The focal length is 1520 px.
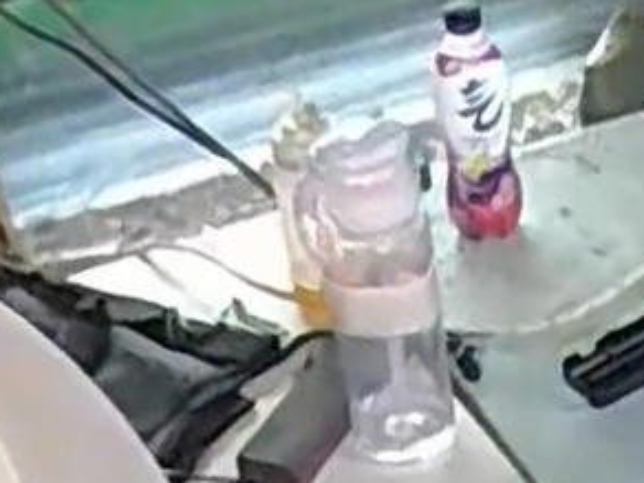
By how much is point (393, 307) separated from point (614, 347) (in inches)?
8.59

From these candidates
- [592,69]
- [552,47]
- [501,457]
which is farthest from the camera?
[552,47]

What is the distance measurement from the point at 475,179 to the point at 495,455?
0.365 metres

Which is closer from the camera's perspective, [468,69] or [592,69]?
[468,69]

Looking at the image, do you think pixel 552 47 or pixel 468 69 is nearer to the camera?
pixel 468 69

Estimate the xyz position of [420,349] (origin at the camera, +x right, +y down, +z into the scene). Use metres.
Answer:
(0.078, 0.086, 1.216)

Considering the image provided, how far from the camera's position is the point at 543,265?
144.5 cm

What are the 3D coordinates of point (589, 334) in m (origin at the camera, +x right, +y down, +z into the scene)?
(0.219, 0.076, 1.233)

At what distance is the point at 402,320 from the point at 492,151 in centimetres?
34.8

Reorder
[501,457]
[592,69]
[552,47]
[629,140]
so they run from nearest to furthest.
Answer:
[501,457]
[629,140]
[592,69]
[552,47]

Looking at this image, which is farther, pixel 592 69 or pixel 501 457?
pixel 592 69

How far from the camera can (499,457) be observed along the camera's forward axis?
1126 mm

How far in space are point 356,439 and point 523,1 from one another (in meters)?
1.262

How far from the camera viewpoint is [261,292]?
1.385 m

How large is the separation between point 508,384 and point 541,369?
0.097ft

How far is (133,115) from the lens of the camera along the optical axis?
6.570ft

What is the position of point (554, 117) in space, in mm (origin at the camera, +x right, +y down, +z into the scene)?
(280, -150, 1832)

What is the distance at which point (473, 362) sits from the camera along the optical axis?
4.015ft

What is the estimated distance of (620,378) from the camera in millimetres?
1175

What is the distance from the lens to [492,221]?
1.446 m

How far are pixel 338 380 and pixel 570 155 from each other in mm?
488

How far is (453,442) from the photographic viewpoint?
116.0 cm

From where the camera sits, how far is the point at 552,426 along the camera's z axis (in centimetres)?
118.1
